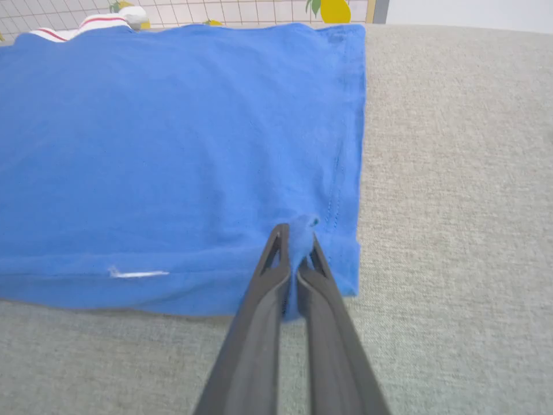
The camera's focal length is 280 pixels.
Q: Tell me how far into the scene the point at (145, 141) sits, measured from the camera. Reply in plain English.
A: In camera coordinates, the point at (145, 141) has a depth of 21.0 cm.
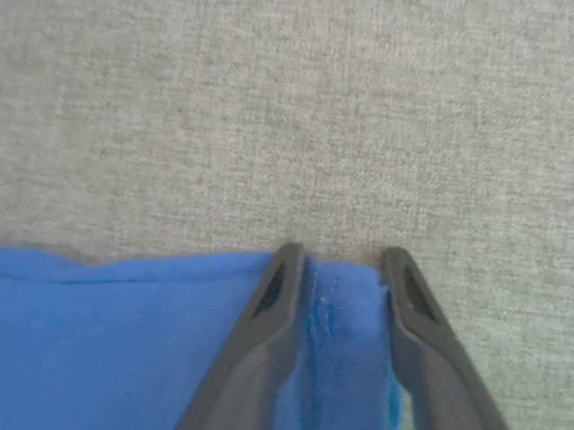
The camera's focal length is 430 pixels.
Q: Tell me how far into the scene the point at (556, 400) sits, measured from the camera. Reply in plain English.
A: In camera coordinates, the point at (556, 400) has a depth of 8.9 cm.
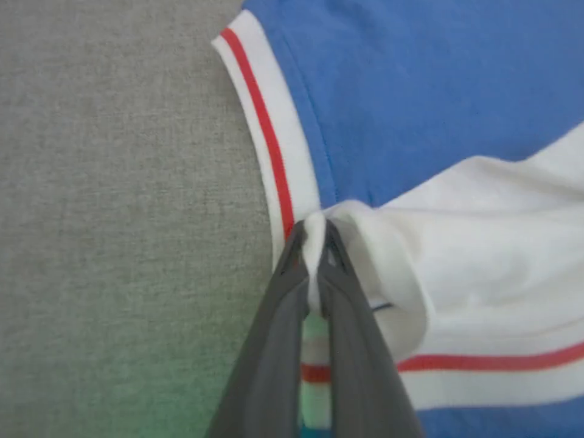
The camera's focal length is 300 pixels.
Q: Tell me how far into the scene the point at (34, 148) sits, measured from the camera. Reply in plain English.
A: In camera coordinates, the point at (34, 148) has a depth of 10.3 cm.
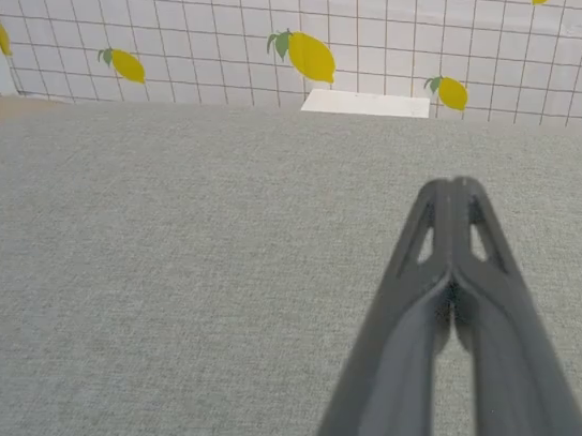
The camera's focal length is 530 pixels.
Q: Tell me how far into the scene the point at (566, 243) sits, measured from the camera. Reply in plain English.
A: In camera coordinates, the point at (566, 243) has a depth of 27.8 cm.
